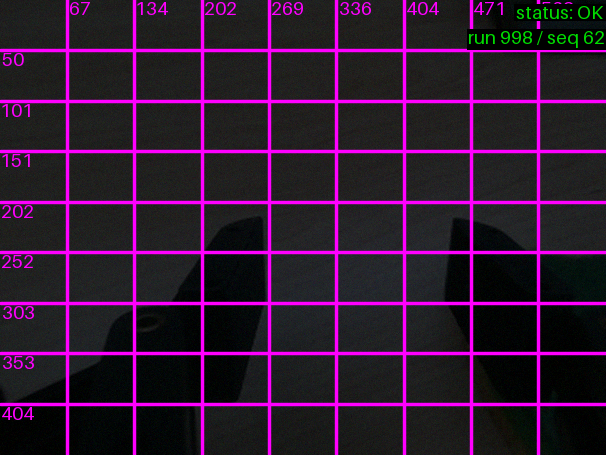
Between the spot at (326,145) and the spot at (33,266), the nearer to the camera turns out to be the spot at (33,266).
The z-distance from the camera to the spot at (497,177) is 213 mm.
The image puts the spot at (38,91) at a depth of 228 mm.
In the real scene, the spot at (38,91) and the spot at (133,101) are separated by 51 mm, point to point.
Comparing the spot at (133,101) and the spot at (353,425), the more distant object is the spot at (133,101).
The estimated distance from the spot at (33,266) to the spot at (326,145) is 144 mm.
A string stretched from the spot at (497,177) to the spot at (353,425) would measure 146 mm.
